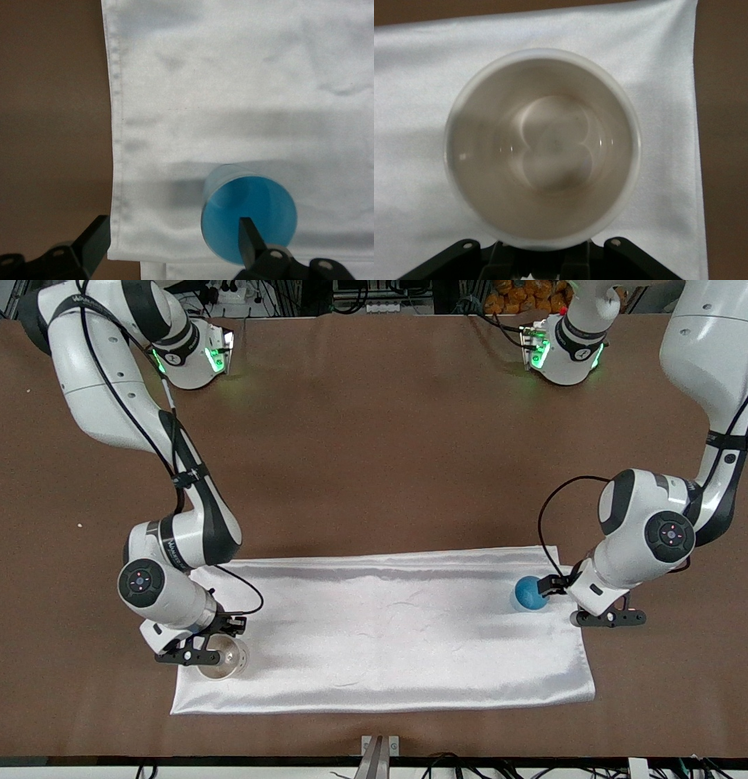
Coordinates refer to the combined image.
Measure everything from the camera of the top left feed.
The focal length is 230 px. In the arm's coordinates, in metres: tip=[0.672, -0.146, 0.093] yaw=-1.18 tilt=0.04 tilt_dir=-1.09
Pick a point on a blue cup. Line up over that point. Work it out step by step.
Blue cup: pixel (248, 212)
Where the gripper would land: (176, 191)
Offset right in the image ≈ 0.077 m
Offset up in the image ≈ -0.023 m
Image right, in the arm's axes = (cos(yaw), sin(yaw)) = (cos(-1.18), sin(-1.18)) = (0.381, -0.925)
Image up, in the arm's axes = (-sin(yaw), cos(yaw)) = (0.925, 0.381)
Move = offset right × image right + offset up × image up = 0.077 × (0.381, -0.925) + (-0.023) × (0.925, 0.381) = (0.008, -0.080) m
New position = tip + move = (0.672, -0.146) + (0.008, -0.080) = (0.680, -0.226) m
Length of the move = √(0.008² + (-0.080)²) = 0.080 m
Lined up to begin with (within 0.02 m)? 0.080 ≥ 0.02, so no
